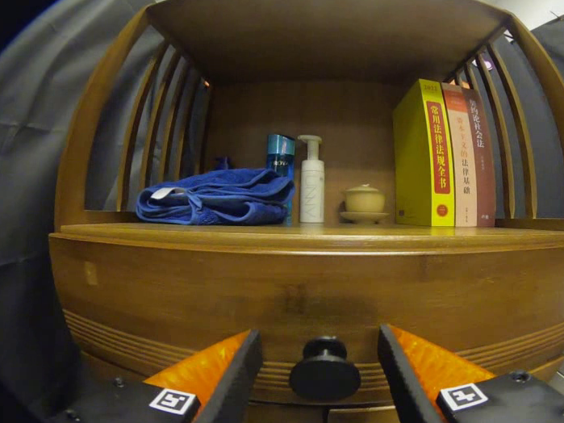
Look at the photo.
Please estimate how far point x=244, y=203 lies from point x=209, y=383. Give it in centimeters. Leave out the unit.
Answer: 23.6
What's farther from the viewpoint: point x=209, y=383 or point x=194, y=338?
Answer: point x=194, y=338
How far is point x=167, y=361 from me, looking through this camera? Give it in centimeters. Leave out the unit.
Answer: 16.9
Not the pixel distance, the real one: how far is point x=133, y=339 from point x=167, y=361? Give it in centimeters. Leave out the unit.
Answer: 3.7
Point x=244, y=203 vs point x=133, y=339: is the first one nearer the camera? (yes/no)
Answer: no
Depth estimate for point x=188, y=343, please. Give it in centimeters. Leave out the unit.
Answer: 16.7
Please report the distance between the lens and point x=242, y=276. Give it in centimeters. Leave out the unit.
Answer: 16.5
